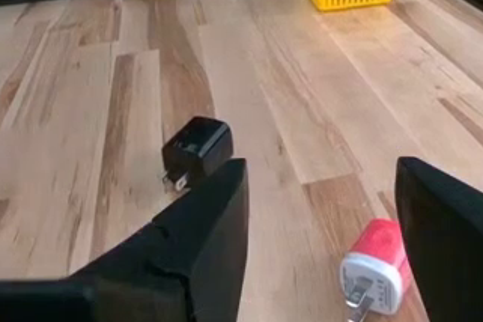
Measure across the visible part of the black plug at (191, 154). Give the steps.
Real size ≈ 5.5 cm
Edges: (163, 178), (227, 125)
Size in pixels = sqrt((227 - 163)^2 + (178 - 125)^2) = 83 px
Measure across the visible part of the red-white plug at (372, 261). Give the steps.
Real size ≈ 4.0 cm
Edges: (366, 228), (383, 314)
Size in pixels = sqrt((383 - 366)^2 + (314 - 228)^2) = 88 px
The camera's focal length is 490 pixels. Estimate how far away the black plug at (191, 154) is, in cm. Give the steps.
Distance = focal length * real size / size in pixels = 490 * 5.5 / 83 = 32.5 cm
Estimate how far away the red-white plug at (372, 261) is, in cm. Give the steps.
Distance = focal length * real size / size in pixels = 490 * 4.0 / 88 = 22.3 cm
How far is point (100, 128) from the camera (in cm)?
40.2
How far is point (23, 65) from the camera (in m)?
0.523
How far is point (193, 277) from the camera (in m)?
0.061
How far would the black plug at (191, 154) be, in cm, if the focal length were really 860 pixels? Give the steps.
Distance = focal length * real size / size in pixels = 860 * 5.5 / 83 = 57.0 cm
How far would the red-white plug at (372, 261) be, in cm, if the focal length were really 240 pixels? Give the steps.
Distance = focal length * real size / size in pixels = 240 * 4.0 / 88 = 10.9 cm
